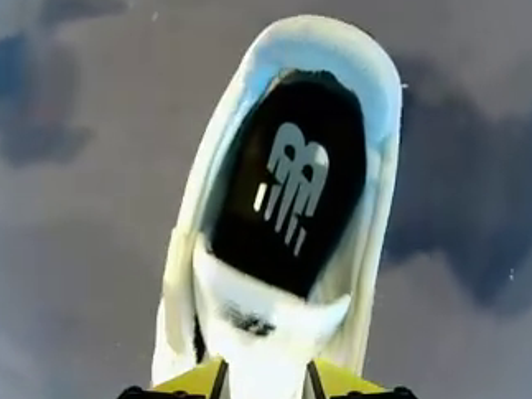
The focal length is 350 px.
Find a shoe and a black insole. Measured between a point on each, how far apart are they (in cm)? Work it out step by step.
Shoe: pixel (275, 239), depth ≈ 16.5 cm
Black insole: pixel (298, 149), depth ≈ 15.1 cm
Offset in the image plane ≈ 4.2 cm
Depth offset = 16.5 - 15.1 = 1.4 cm
Total distance = √(offset in the image plane² + depth offset²) = √(4.2² + 1.4²) = 4.4 cm
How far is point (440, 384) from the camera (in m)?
0.232
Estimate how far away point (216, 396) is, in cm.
9.1
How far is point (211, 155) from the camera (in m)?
0.123
